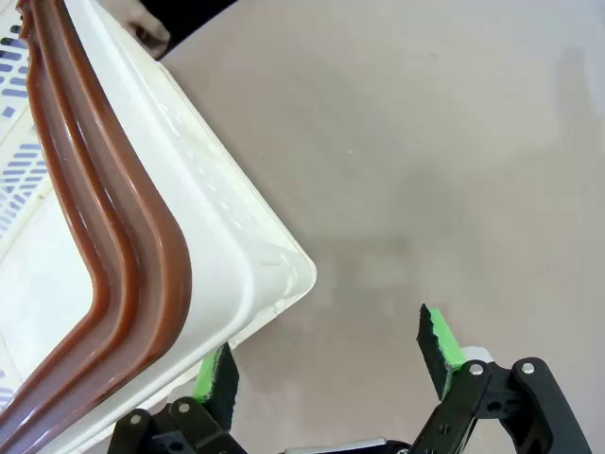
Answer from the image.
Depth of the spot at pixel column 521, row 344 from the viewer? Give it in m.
The camera is separated from the spot at pixel column 521, row 344 by 0.217 m.
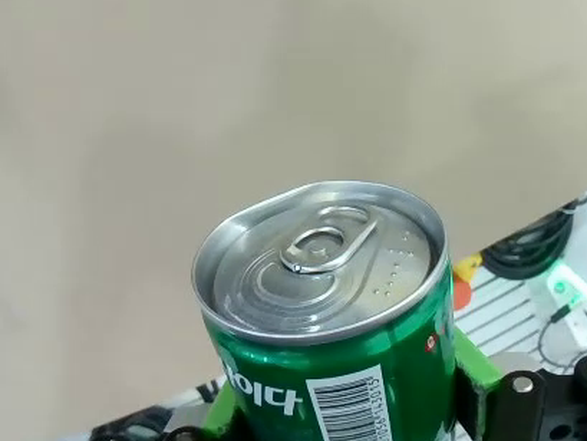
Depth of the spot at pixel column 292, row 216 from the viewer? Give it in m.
The camera is separated from the spot at pixel column 292, row 216 by 0.114 m.
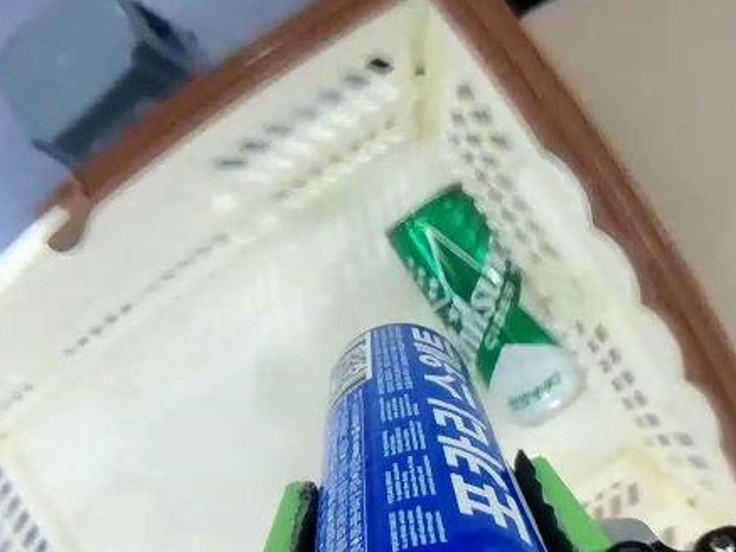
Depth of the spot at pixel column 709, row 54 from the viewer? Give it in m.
The camera is separated from the spot at pixel column 709, row 54 by 0.354 m.
